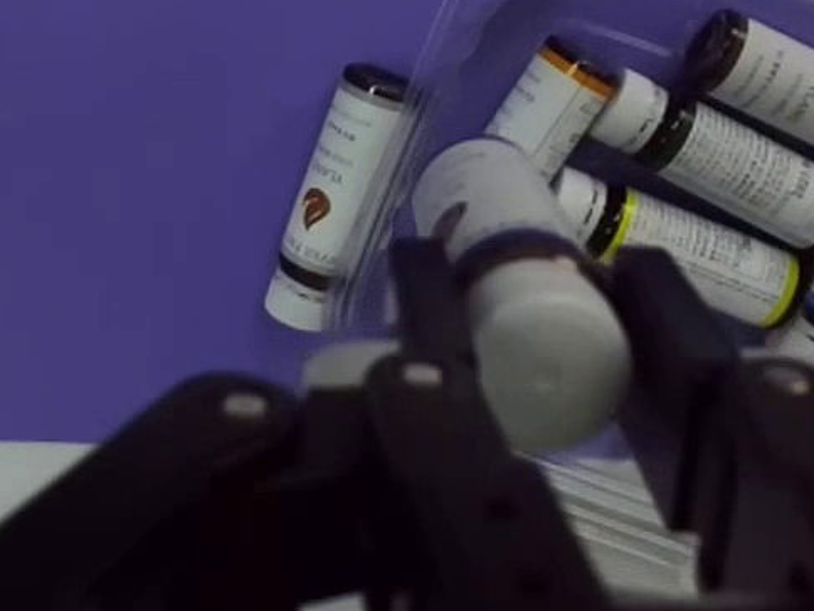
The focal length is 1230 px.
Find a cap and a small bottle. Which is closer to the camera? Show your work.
Cap: pixel (550, 344), depth ≈ 15.9 cm
Small bottle: pixel (752, 69), depth ≈ 34.0 cm
Comparison: 15.9 < 34.0
Closer to the camera: cap
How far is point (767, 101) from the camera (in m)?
0.343
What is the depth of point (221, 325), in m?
0.393
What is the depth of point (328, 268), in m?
0.365
